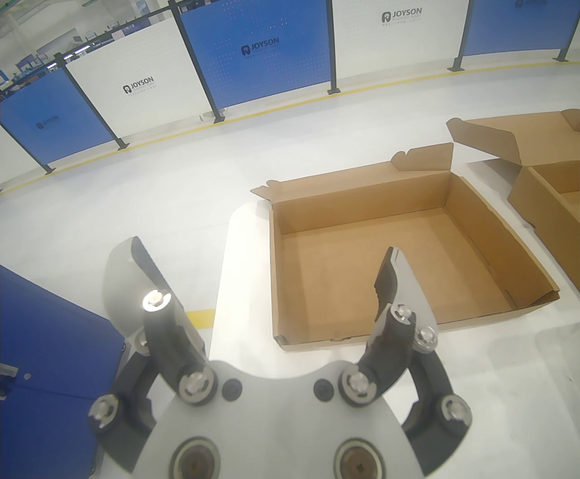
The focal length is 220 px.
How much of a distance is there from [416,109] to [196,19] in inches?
94.63

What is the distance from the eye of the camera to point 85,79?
2.369 meters

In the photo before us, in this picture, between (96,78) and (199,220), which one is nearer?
(199,220)

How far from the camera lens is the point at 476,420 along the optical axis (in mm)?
203

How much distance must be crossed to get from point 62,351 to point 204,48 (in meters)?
2.937

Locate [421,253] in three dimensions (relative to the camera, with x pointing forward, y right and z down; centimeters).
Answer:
(33.5, 22.2, 2.2)

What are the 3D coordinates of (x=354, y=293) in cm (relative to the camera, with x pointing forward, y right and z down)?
(31.7, 10.9, 7.9)

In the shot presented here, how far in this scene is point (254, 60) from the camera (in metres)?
2.406

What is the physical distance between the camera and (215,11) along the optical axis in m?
2.007

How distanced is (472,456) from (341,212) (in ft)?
1.129

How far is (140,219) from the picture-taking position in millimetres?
1825

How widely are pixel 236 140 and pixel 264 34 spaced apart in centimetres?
113.6

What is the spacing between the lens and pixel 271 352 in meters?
0.294

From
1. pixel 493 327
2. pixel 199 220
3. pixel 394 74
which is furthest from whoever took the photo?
pixel 394 74

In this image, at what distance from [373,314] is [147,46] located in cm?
332.3

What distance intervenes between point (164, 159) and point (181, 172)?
500 millimetres

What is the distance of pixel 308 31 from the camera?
7.179ft

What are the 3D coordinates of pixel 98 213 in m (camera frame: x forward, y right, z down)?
(2.037, -1.773, -0.251)

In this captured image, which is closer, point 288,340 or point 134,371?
point 134,371

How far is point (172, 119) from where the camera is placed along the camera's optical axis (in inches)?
113.95

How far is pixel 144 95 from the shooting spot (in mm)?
2610

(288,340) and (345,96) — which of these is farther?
(345,96)

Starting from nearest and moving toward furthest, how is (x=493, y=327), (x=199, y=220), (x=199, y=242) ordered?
(x=493, y=327), (x=199, y=242), (x=199, y=220)
